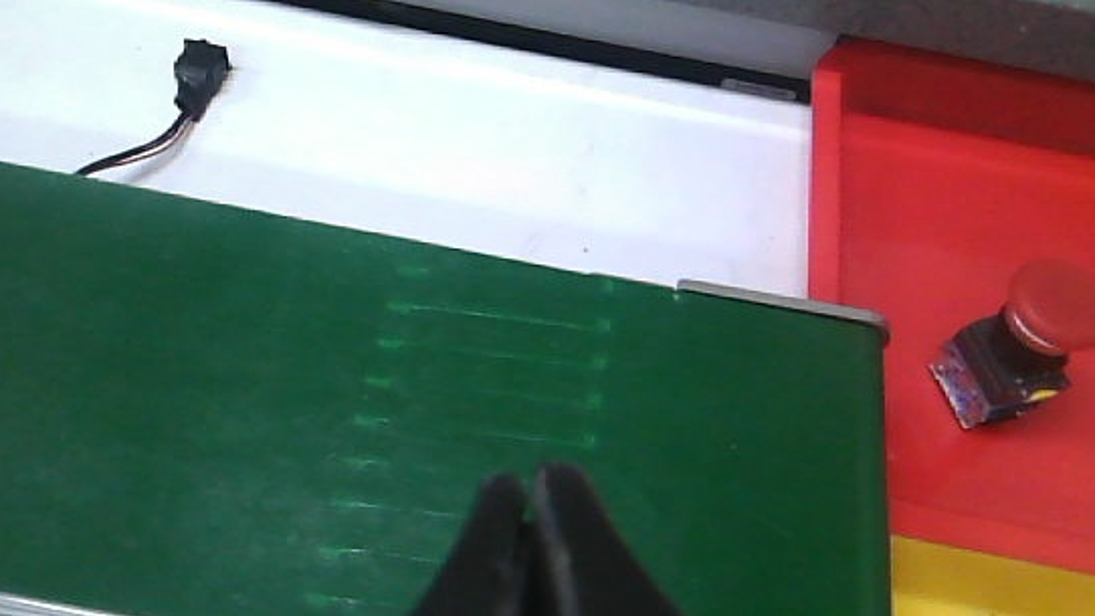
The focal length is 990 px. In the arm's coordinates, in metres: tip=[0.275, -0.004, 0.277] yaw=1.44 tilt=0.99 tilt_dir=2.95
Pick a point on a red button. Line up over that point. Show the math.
Red button: pixel (1041, 330)
Going straight down, the gripper lands: below the picture
Gap right in the picture: about 0.199 m
Gap up in the picture: about 0.155 m
Picture right, in the arm's axes = (cos(yaw), sin(yaw)) = (cos(1.44), sin(1.44)) = (0.130, 0.991)
Picture up, in the arm's axes = (-sin(yaw), cos(yaw)) = (-0.991, 0.130)
Move = gap right * picture right + gap up * picture up = 0.199 * (0.130, 0.991) + 0.155 * (-0.991, 0.130) = (-0.128, 0.217) m
New position = tip + move = (0.275, -0.004) + (-0.128, 0.217) = (0.147, 0.213) m
Length of the move = sqrt((-0.128)^2 + 0.217^2) = 0.252 m
Lined up to begin with (within 0.02 m)? 0.252 >= 0.02, so no
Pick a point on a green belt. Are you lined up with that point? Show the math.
Green belt: pixel (285, 360)
Going straight down, the gripper lands: below the picture
Gap right in the picture: about -0.070 m
Gap up in the picture: about 0.133 m
Picture right, in the arm's axes = (cos(yaw), sin(yaw)) = (cos(1.44), sin(1.44)) = (0.130, 0.991)
Picture up, in the arm's axes = (-sin(yaw), cos(yaw)) = (-0.991, 0.130)
Move = gap right * picture right + gap up * picture up = -0.070 * (0.130, 0.991) + 0.133 * (-0.991, 0.130) = (-0.141, -0.052) m
New position = tip + move = (0.275, -0.004) + (-0.141, -0.052) = (0.134, -0.056) m
Length of the move = sqrt((-0.141)^2 + (-0.052)^2) = 0.150 m
Lined up (within 0.02 m)? 0.150 >= 0.02, so no
